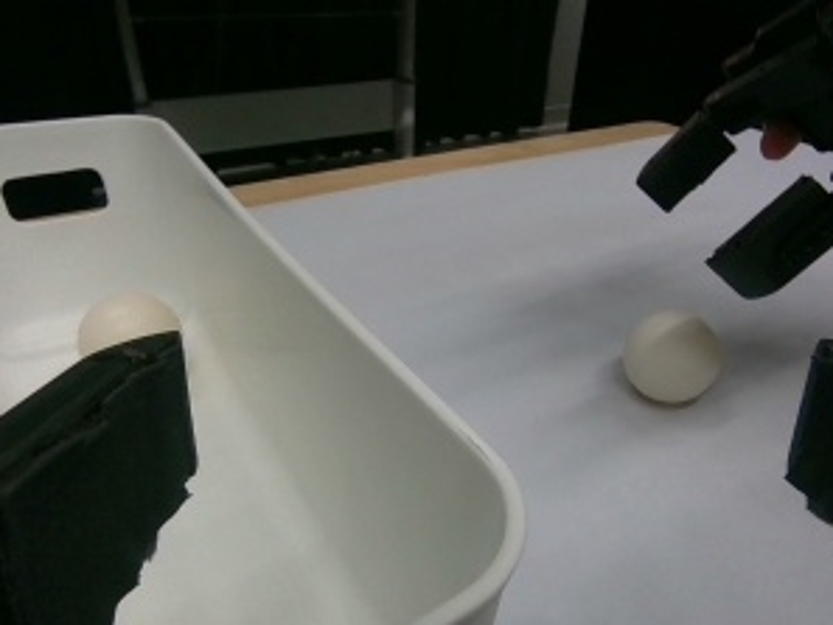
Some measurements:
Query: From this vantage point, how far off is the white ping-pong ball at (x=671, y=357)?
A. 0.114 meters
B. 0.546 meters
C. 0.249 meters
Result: C
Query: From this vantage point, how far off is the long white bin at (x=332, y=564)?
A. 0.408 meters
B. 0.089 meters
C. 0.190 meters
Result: C
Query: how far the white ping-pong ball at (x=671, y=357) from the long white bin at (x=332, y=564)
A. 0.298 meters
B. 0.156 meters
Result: B
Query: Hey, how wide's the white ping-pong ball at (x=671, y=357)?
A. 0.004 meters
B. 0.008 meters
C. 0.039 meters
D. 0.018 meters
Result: C
